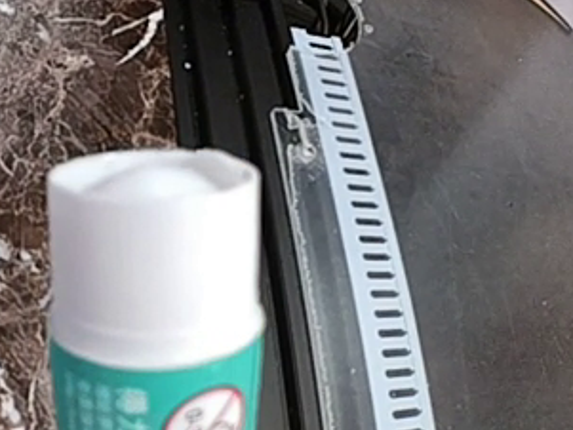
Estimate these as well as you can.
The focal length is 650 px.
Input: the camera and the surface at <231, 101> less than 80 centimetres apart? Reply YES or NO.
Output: YES
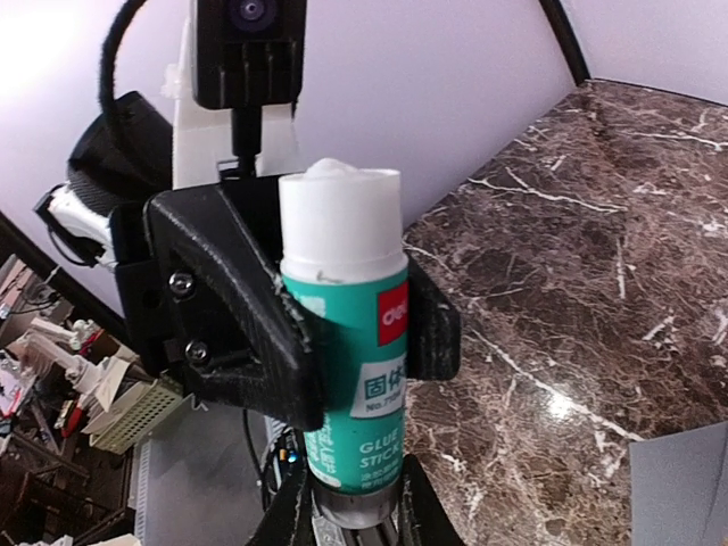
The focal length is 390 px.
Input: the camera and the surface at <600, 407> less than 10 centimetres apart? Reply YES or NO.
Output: NO
